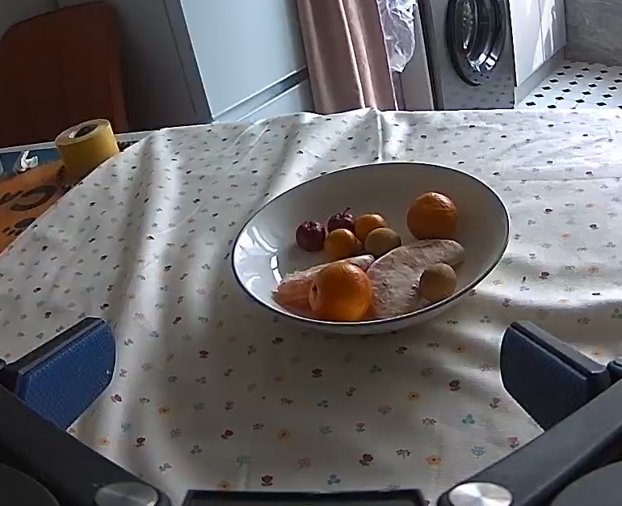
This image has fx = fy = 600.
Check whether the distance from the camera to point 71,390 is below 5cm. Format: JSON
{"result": false}
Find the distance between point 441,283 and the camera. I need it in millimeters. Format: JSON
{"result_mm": 396}
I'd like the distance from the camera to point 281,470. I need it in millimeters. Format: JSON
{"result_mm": 326}
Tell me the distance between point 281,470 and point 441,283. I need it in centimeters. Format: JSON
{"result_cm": 16.1}
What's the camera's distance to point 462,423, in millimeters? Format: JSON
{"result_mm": 328}
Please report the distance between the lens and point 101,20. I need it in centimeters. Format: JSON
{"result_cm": 123.1}
